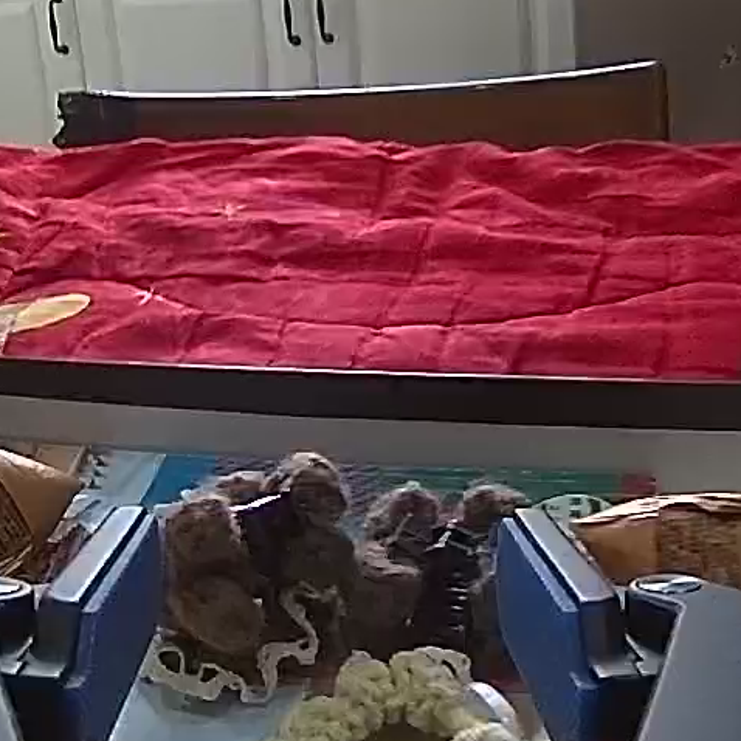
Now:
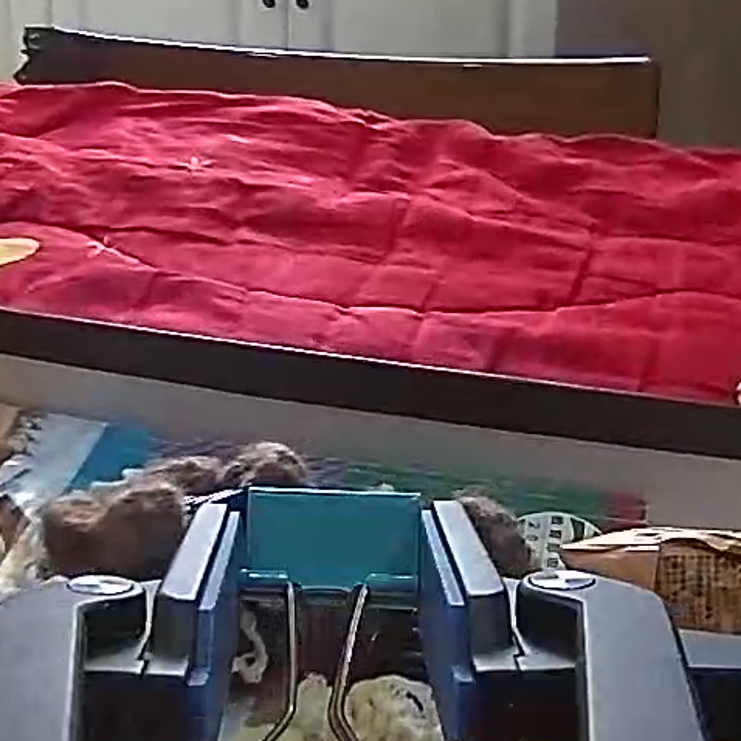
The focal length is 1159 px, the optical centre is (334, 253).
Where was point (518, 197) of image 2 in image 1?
[534, 210]
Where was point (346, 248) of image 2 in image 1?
[375, 274]
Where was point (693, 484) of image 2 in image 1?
[698, 457]
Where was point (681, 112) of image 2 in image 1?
[705, 107]
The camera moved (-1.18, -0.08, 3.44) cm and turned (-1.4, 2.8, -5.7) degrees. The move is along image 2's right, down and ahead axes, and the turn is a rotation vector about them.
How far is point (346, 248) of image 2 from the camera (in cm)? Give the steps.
In image 1: (375, 274)
Lens distortion: small
Without the rotation = (375, 274) rotated by (1.4, -2.8, 5.7) degrees = (318, 247)
Shift in x = 318 − 346 = -28 px
Pixels from centre = 318 − 334 = -16 px
Depth = (focal length × move right − pixels from centre × move ahead) ÷ shift = (1159 × (-1.18) − (-16) × 3.44) ÷ (-28) = (-1367.62 − (-55.04)) ÷ (-28) = -1312.58 ÷ (-28) = 46.9 cm
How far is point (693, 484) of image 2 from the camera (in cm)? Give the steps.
In image 1: (698, 457)
Lens distortion: too large to triangulate
Depth ≈ 29.8 cm
